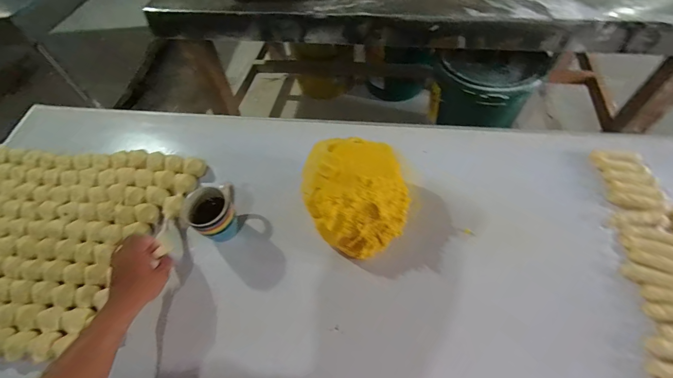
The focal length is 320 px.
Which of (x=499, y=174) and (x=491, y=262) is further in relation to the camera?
(x=499, y=174)

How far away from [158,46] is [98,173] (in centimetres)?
167.9

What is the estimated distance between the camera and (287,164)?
0.78 metres

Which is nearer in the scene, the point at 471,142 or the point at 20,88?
the point at 471,142

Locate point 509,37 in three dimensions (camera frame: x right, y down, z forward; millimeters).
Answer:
(646, -564, 1190)

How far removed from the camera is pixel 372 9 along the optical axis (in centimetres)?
115.1

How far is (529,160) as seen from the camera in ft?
2.26

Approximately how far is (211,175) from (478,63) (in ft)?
3.71

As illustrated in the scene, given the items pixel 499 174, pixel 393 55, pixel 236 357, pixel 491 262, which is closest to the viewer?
pixel 236 357

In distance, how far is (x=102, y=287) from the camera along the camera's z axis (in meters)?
0.63

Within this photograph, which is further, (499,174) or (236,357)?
(499,174)

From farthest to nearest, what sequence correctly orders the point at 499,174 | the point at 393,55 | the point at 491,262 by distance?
the point at 393,55, the point at 499,174, the point at 491,262

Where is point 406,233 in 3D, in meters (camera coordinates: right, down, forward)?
(0.140, 0.090, 0.640)

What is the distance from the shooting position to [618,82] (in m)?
1.57

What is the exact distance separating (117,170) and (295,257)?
0.48 metres

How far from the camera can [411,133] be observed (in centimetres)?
83.3

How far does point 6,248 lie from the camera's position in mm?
677

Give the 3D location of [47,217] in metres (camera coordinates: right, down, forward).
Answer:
(-0.636, 0.064, 0.705)

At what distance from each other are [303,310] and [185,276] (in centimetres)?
24.4

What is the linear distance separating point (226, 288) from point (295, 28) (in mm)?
1682

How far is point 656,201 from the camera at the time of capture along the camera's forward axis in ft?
2.07

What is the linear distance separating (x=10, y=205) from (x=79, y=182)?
0.480ft

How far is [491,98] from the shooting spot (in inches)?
47.81
